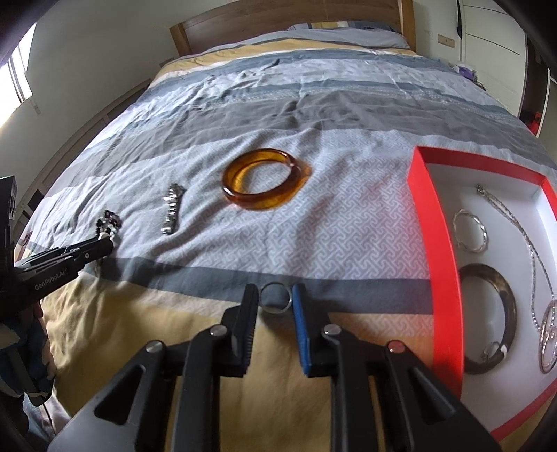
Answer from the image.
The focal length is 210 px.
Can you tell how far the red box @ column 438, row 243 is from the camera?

9.8 centimetres

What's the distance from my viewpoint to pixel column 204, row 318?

12.8 centimetres

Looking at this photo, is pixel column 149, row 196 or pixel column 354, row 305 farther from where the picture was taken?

Pixel column 149, row 196

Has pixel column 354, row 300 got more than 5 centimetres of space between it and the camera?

Yes

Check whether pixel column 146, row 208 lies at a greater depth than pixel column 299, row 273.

Yes

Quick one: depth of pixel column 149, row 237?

17.8 centimetres

